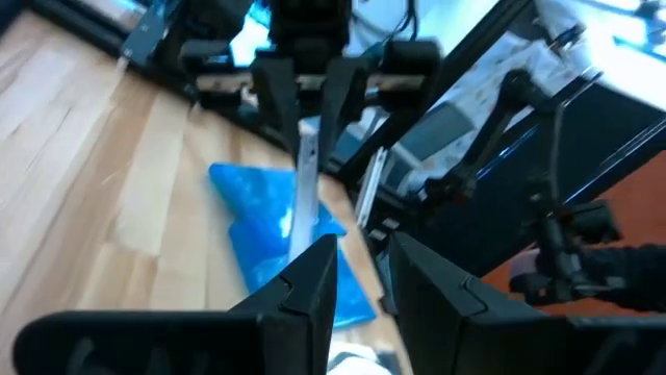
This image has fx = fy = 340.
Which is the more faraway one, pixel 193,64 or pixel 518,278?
Pixel 518,278.
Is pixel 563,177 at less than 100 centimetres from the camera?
No.
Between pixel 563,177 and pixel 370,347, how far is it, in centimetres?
199.9 centimetres.
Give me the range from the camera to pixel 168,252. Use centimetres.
29.6 centimetres.
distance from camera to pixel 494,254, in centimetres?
196.6 centimetres.
